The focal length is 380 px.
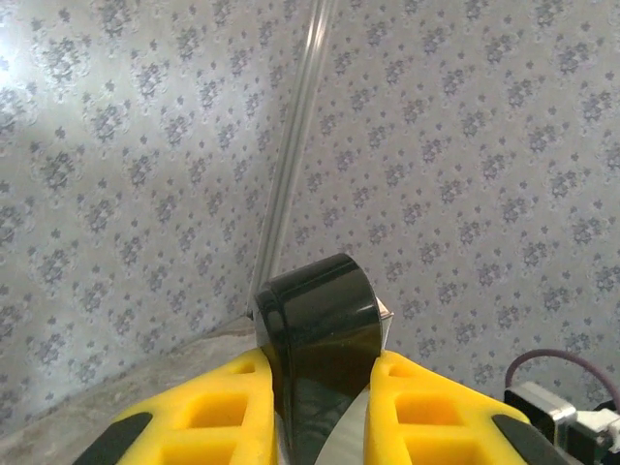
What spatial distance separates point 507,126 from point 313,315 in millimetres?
715

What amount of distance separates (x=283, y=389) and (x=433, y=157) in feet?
2.392

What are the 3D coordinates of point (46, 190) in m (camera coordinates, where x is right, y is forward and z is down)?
(-0.330, 0.461, -0.052)

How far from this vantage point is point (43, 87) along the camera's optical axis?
0.424m

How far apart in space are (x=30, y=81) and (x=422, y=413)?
517mm

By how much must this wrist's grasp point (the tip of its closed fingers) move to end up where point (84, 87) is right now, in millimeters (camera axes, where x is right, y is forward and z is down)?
(-284, 369, -213)

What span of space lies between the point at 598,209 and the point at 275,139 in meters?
0.619

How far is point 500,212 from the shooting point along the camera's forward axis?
2.278 ft

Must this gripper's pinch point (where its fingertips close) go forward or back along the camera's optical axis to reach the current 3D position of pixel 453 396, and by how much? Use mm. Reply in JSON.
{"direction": "back", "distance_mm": 26}

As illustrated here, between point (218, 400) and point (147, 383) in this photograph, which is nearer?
point (218, 400)

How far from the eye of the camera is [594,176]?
62.0 centimetres

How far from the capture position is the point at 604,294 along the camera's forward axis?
0.634 meters

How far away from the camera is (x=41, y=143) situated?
441 mm

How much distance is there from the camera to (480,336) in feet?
2.426

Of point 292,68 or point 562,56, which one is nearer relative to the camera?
point 562,56

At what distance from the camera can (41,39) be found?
40.8cm

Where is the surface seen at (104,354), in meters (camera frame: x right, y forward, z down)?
(-0.346, 0.619, 0.199)

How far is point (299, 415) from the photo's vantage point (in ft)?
0.205

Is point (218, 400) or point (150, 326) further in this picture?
point (150, 326)

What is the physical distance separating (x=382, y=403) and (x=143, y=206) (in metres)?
0.601

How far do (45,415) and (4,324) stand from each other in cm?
17.2

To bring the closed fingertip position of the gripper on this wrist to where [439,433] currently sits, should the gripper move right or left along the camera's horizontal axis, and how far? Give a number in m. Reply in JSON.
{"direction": "right", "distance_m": 0.017}

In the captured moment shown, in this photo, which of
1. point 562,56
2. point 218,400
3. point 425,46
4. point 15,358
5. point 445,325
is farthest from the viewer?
point 445,325

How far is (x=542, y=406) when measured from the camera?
0.259 meters

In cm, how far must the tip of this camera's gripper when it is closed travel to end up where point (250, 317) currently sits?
91.0

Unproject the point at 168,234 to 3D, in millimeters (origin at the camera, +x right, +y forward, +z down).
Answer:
(-254, 658, 3)

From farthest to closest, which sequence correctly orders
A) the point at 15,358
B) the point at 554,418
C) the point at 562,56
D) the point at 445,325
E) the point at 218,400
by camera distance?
the point at 445,325 > the point at 562,56 > the point at 15,358 > the point at 554,418 > the point at 218,400
